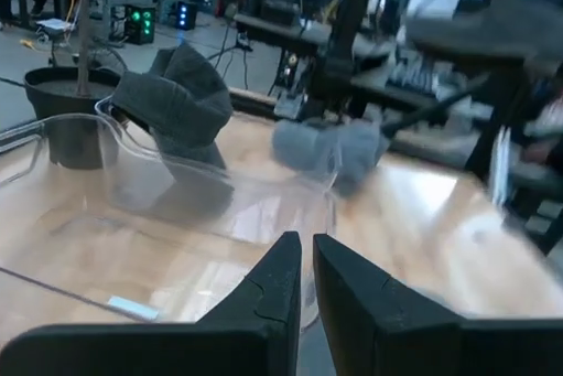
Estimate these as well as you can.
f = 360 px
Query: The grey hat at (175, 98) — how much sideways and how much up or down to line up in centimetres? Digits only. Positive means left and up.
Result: (+9.7, +1.5)
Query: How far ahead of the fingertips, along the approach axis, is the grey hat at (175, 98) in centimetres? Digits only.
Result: 23.9
